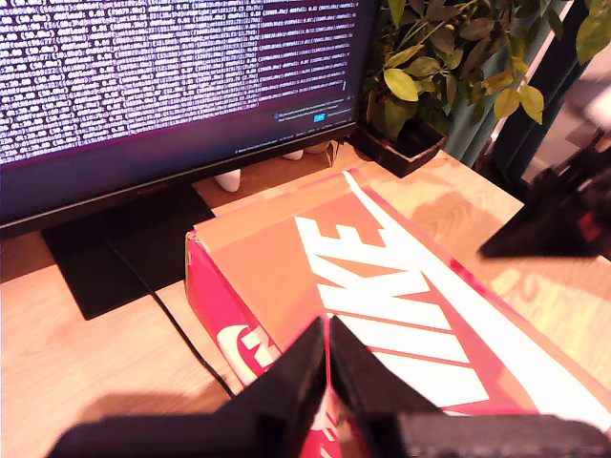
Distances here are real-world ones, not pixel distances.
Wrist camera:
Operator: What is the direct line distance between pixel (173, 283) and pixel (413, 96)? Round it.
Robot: about 39 cm
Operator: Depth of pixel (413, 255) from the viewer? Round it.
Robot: about 44 cm
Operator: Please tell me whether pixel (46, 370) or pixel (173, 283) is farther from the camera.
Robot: pixel (173, 283)
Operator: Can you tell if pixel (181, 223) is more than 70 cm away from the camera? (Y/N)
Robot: N
